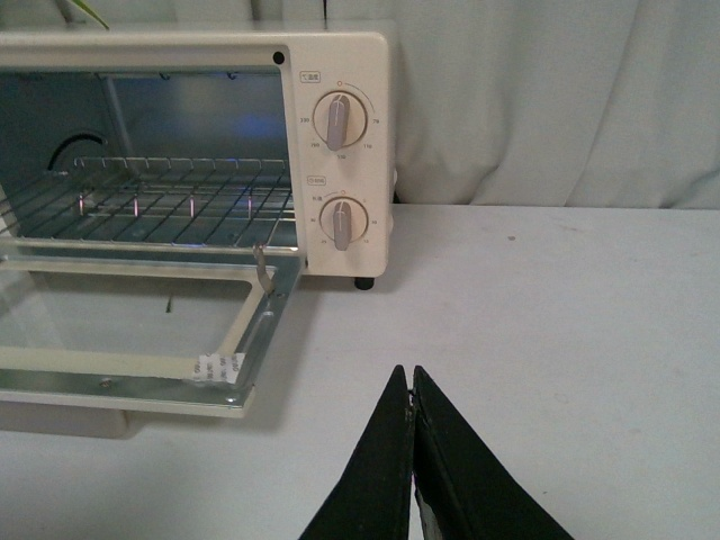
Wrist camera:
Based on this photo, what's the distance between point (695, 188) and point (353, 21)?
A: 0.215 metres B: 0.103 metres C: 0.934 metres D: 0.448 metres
D
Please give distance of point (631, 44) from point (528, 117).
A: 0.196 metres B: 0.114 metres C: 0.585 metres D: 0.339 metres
B
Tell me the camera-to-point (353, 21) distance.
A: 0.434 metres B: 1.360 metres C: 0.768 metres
A
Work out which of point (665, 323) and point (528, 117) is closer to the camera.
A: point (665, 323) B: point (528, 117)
A
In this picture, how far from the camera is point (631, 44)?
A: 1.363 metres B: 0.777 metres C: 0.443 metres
C
